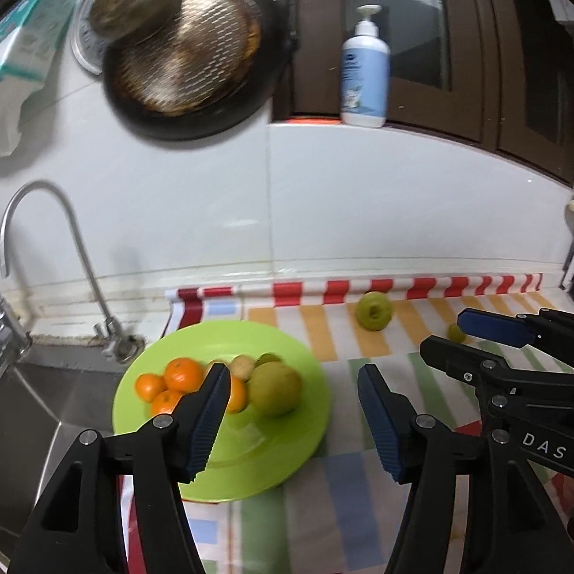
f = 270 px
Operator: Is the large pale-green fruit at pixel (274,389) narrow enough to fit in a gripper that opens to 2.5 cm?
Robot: nope
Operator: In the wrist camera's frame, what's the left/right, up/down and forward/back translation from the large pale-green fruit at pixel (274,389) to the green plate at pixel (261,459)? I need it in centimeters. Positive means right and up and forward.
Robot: (-1.1, -5.7, -2.5)
